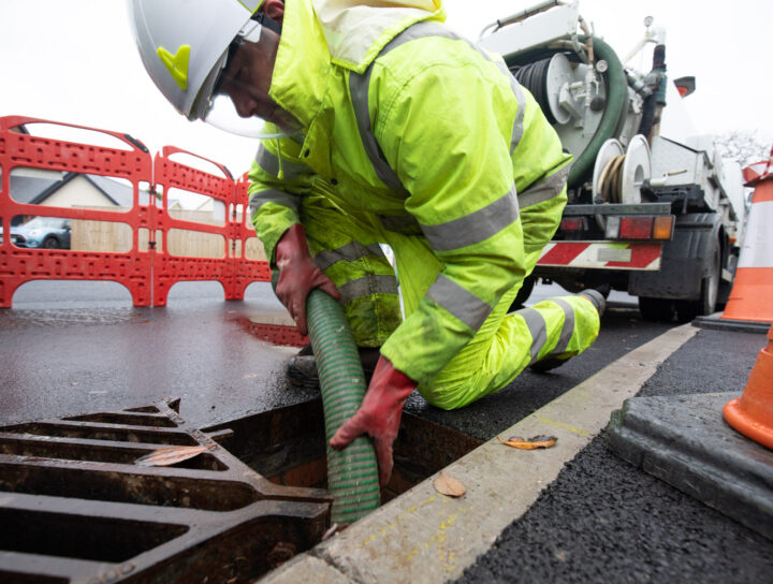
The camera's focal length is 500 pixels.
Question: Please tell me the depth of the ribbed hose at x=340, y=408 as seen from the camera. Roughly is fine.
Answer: ~0.89 meters

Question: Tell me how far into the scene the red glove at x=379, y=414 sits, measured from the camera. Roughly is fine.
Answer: ~0.84 meters

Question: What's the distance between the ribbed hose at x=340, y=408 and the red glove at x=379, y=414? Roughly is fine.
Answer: ~0.09 meters

